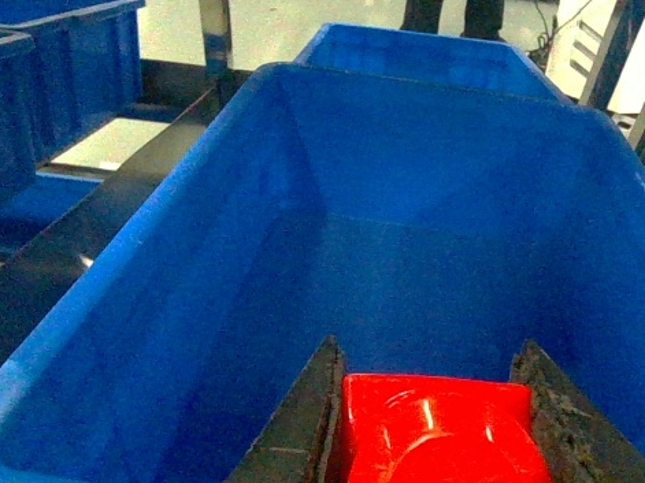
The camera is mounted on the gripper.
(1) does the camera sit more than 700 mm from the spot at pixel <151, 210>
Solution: no
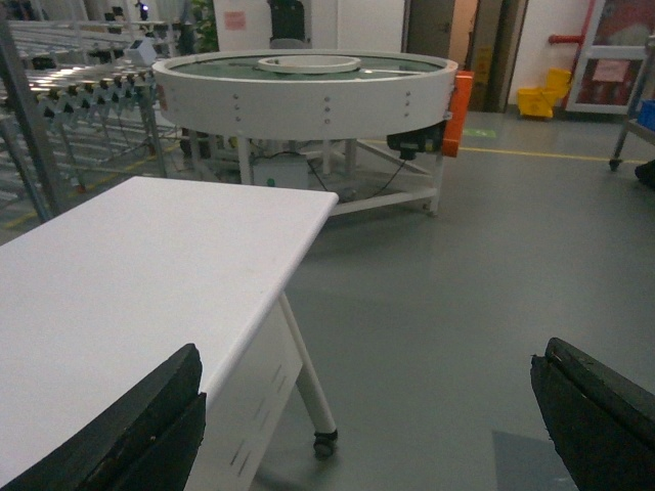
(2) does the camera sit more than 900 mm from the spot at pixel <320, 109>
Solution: yes
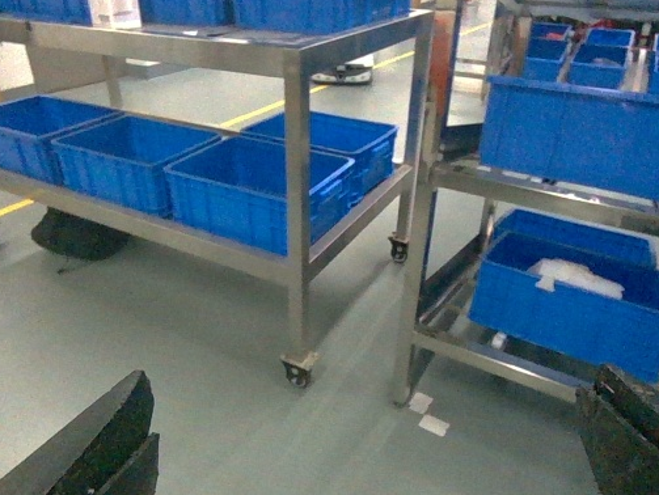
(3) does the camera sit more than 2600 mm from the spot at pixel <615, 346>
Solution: no
